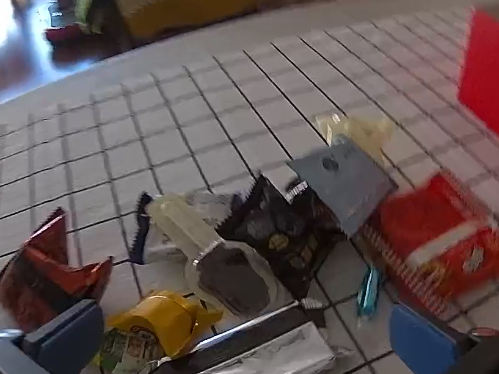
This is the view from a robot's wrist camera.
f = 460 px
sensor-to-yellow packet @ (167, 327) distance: 258 millimeters
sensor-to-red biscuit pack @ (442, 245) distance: 279 millimeters
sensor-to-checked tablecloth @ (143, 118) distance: 456 millimeters
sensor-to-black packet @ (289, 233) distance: 282 millimeters
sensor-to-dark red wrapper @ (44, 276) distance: 257 millimeters
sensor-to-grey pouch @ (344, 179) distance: 292 millimeters
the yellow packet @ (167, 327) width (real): 36 millimeters
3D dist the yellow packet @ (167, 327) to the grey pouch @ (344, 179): 145 millimeters
